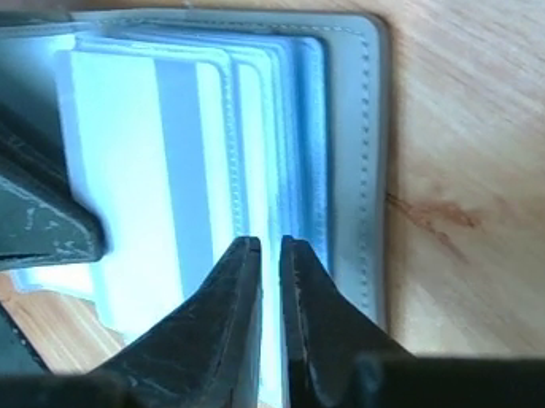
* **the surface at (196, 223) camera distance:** 6.7in.
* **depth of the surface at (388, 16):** 5.3in.
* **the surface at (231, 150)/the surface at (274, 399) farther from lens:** The surface at (274, 399).
